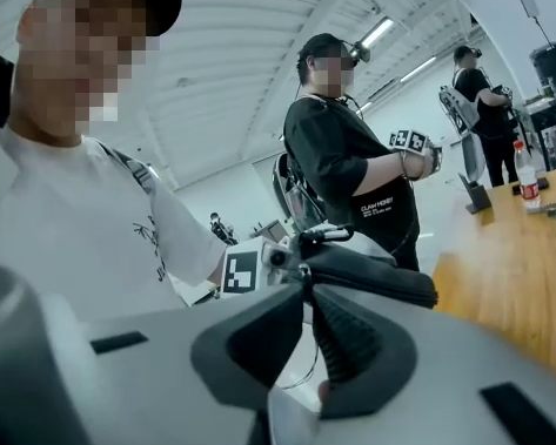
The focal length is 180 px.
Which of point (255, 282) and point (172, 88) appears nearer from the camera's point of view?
point (255, 282)

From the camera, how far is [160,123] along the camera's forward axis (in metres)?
2.031

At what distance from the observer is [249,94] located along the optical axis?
2379mm

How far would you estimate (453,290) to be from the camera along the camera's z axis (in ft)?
1.008

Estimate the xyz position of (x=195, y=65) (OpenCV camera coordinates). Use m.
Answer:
(-0.967, -1.635, 1.427)

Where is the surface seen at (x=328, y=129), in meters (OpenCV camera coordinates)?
(0.153, -0.290, 0.490)

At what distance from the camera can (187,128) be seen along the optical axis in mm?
2453

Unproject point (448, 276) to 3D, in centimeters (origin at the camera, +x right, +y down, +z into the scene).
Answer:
(45.3, 16.8, 35.0)

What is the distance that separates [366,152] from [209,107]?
2.623 metres

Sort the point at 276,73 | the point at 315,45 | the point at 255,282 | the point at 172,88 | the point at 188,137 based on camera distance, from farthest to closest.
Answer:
the point at 188,137, the point at 276,73, the point at 172,88, the point at 315,45, the point at 255,282

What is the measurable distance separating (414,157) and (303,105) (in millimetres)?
409

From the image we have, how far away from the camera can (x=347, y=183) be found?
0.478 metres

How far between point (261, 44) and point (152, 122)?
5.569ft

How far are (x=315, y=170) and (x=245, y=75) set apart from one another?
7.776 ft

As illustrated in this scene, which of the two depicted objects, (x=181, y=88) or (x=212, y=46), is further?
(x=181, y=88)

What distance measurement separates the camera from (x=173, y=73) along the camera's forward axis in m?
1.387

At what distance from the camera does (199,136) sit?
2.838 meters

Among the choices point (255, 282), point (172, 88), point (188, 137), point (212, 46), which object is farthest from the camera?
point (188, 137)

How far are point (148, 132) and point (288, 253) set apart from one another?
2846 millimetres

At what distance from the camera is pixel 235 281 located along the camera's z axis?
0.220 meters

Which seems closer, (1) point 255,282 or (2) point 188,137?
(1) point 255,282

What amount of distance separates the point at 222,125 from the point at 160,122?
113.0cm

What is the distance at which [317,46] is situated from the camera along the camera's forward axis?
444 mm
